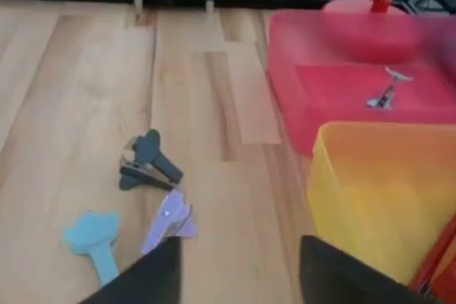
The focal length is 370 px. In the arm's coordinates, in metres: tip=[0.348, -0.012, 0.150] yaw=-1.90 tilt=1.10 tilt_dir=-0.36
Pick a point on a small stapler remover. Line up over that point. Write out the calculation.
Small stapler remover: pixel (384, 96)
Where the gripper would land: below the image
Error right in the image: about 0.209 m
Error up in the image: about 0.323 m
Image right, in the arm's axes = (cos(yaw), sin(yaw)) = (cos(-1.90), sin(-1.90)) = (-0.323, -0.946)
Image up, in the arm's axes = (-sin(yaw), cos(yaw)) = (0.946, -0.323)
Move = error right * image right + error up * image up = 0.209 * (-0.323, -0.946) + 0.323 * (0.946, -0.323) = (0.238, -0.302) m
Goal = tip + move = (0.348, -0.012) + (0.238, -0.302) = (0.586, -0.314) m
Length of the move = sqrt(0.238^2 + (-0.302)^2) = 0.385 m
Lined up to begin with (within 0.02 m)? 0.385 >= 0.02, so no
